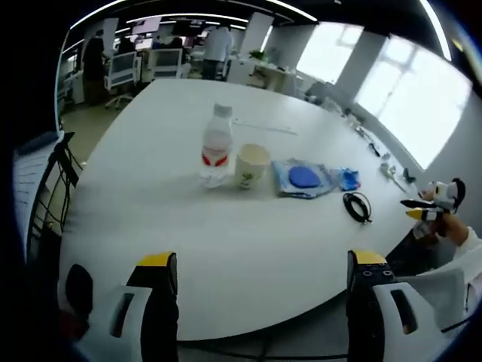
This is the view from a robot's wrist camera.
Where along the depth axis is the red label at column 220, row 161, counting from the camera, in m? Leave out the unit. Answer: 0.273
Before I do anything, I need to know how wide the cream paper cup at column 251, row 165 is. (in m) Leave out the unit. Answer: 0.060
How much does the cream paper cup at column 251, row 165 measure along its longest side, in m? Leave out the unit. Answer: 0.098
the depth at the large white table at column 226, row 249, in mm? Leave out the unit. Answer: 255
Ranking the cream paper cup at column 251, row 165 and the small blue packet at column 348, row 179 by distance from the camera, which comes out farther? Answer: small blue packet
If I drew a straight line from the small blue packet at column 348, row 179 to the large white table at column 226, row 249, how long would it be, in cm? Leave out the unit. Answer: 48.2
